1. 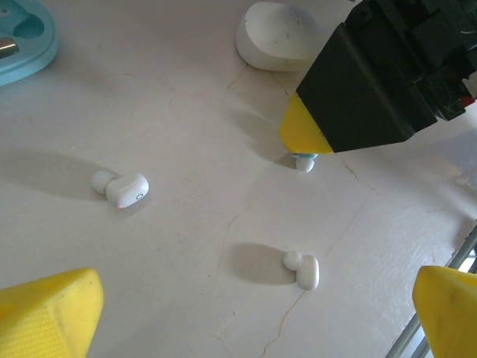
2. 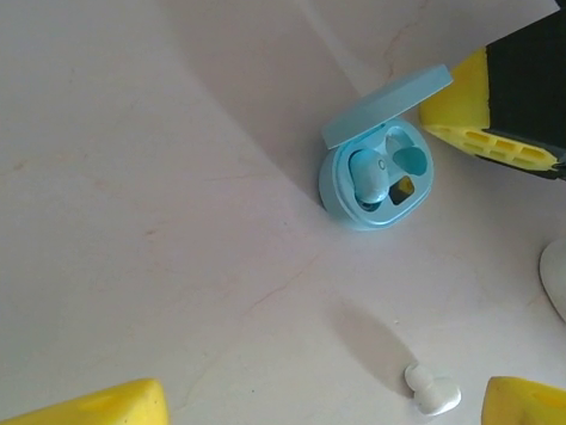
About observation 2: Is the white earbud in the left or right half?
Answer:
right
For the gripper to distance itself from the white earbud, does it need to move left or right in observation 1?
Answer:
right
